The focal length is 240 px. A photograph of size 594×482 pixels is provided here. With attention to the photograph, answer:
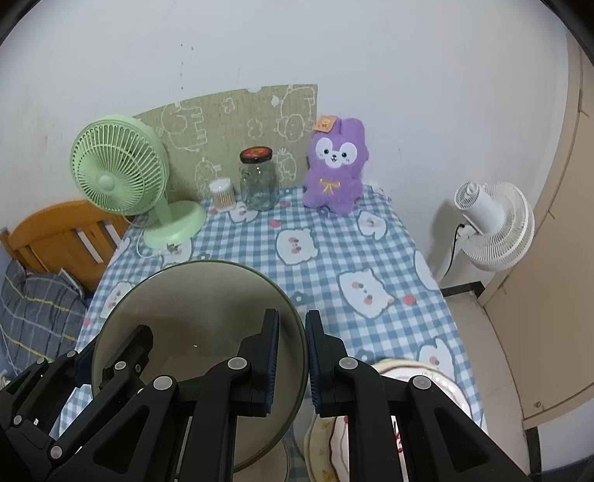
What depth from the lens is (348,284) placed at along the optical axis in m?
0.396

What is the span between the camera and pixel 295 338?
0.102 m

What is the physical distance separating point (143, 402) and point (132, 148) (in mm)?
382

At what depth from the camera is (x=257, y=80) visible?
1.420 ft

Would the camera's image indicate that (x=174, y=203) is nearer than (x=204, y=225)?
No

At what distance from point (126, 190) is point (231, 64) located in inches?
13.24

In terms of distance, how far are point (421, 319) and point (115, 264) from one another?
644 mm

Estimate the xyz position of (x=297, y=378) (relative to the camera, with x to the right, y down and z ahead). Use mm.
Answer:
(1, 56, 87)

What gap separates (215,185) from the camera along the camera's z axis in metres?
0.530

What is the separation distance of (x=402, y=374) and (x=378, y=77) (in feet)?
1.921

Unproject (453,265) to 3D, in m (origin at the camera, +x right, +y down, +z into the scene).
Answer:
(0.763, 0.108, 0.984)

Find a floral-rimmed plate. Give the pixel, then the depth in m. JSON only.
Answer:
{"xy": [331, 452], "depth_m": 0.172}

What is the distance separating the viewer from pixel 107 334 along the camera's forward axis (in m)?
0.103

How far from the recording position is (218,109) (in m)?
0.466

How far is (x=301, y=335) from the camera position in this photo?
0.099m

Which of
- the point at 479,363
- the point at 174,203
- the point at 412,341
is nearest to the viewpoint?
the point at 412,341

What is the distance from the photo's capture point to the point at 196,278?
146mm

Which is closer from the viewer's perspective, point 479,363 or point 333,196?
point 333,196
